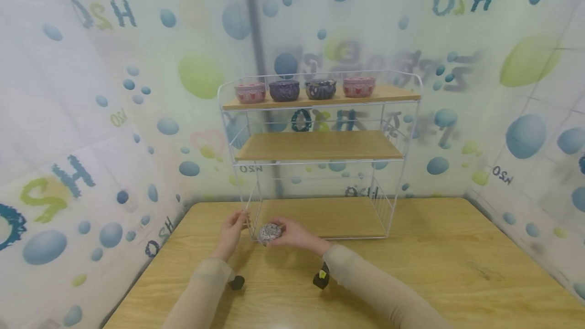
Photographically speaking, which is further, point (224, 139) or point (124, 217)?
point (224, 139)

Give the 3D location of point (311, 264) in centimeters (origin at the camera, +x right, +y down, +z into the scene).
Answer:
(3.7, 29.6, 57.3)

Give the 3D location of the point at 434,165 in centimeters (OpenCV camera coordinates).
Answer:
(45.1, 0.5, 71.2)

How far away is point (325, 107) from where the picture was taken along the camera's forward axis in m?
0.651

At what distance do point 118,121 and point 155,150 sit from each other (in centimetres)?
15.8

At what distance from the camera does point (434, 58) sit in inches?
22.62

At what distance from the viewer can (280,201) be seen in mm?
774

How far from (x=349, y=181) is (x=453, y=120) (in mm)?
374

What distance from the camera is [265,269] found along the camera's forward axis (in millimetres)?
558

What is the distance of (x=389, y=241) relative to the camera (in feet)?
2.015

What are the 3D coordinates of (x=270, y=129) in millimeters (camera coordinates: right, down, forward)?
(-84, -119, 671)

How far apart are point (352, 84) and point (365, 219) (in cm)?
44.6

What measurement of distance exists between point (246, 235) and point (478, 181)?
2.506ft

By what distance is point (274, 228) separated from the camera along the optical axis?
0.552m

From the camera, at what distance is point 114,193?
50.1 centimetres

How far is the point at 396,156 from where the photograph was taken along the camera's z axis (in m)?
0.480

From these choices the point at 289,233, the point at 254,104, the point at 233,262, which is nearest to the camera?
the point at 254,104

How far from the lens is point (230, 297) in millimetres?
490

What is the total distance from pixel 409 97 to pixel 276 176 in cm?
48.7

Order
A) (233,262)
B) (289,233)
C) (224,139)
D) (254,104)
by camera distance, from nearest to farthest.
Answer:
(254,104), (289,233), (233,262), (224,139)

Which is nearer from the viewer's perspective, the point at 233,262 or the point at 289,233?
the point at 289,233

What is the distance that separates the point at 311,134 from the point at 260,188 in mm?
281

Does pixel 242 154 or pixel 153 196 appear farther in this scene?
pixel 153 196
